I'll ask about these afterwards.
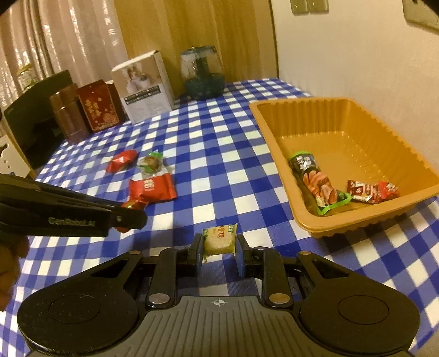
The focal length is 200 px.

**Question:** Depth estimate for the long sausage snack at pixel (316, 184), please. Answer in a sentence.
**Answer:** Along the camera's viewing axis, the long sausage snack at pixel (316, 184) is 0.218 m out.

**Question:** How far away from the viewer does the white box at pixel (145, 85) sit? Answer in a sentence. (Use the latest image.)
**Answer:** The white box at pixel (145, 85) sits 0.490 m from the camera.

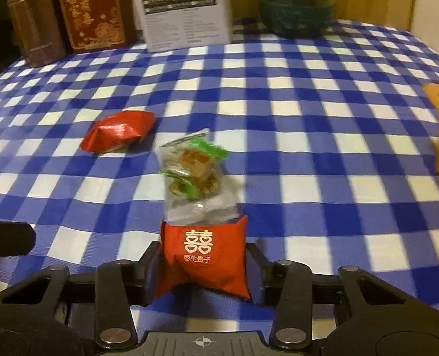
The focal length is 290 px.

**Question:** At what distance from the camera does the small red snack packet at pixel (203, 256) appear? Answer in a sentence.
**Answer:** The small red snack packet at pixel (203, 256) has a depth from the camera of 0.129 m.

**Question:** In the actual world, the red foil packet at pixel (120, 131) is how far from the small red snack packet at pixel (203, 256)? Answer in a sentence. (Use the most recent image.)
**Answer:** Taking depth into account, the red foil packet at pixel (120, 131) and the small red snack packet at pixel (203, 256) are 0.167 m apart.

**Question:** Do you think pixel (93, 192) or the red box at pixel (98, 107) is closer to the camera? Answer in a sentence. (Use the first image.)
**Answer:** Comparing pixel (93, 192) and the red box at pixel (98, 107), the smaller distance from the camera belongs to pixel (93, 192).

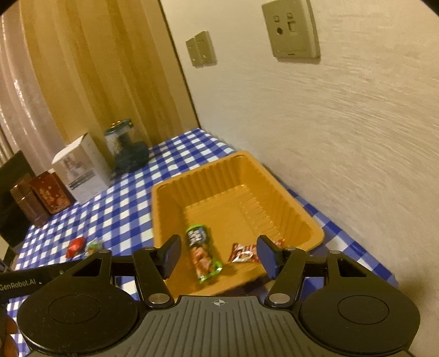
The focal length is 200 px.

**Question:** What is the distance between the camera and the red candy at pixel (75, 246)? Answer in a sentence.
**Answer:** The depth of the red candy at pixel (75, 246) is 0.406 m.

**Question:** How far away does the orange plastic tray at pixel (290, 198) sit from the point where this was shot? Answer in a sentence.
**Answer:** From the look of it, the orange plastic tray at pixel (290, 198) is 0.285 m from the camera.

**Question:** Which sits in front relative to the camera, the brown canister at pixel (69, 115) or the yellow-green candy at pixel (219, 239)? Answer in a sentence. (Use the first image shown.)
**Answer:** Of the brown canister at pixel (69, 115) and the yellow-green candy at pixel (219, 239), the shallower in depth is the yellow-green candy.

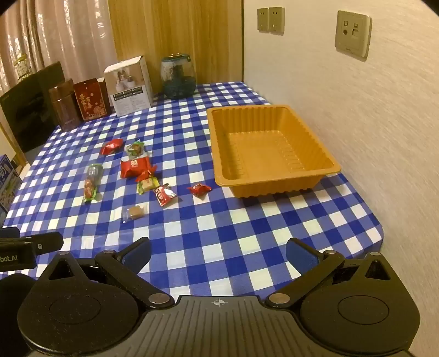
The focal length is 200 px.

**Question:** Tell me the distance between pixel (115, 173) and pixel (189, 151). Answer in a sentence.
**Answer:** A straight line from pixel (115, 173) to pixel (189, 151) would be 0.183 m long.

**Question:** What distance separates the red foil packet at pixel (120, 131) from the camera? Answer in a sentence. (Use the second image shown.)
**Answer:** The red foil packet at pixel (120, 131) lies at roughly 0.254 m from the camera.

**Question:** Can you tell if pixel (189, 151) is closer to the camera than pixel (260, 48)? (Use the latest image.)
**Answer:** Yes

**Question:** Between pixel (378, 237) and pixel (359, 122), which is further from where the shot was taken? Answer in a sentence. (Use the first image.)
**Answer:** Of pixel (359, 122) and pixel (378, 237), the camera is farther from pixel (359, 122).

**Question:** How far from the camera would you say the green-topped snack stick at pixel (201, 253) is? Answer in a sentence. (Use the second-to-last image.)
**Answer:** The range from the camera to the green-topped snack stick at pixel (201, 253) is 0.291 m.

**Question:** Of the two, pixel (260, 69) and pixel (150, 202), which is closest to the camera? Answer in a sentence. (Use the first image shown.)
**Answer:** Weighing pixel (260, 69) against pixel (150, 202) for camera distance, the nearer is pixel (150, 202).

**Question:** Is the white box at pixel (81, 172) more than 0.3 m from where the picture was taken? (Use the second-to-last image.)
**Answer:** Yes

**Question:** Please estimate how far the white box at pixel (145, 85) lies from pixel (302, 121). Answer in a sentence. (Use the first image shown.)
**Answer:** Pixel (302, 121) lies at a distance from the white box at pixel (145, 85) of about 0.419 m.

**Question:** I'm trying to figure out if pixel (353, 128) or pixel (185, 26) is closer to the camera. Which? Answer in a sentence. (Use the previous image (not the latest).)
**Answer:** Of pixel (353, 128) and pixel (185, 26), the camera is closer to pixel (353, 128).

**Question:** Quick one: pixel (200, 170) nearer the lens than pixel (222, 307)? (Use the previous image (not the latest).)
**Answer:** No

